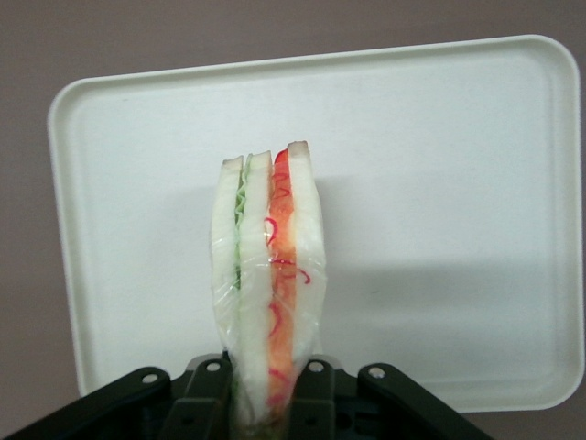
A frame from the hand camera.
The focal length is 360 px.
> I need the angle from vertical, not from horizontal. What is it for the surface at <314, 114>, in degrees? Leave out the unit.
90
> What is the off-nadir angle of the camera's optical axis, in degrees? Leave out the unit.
5
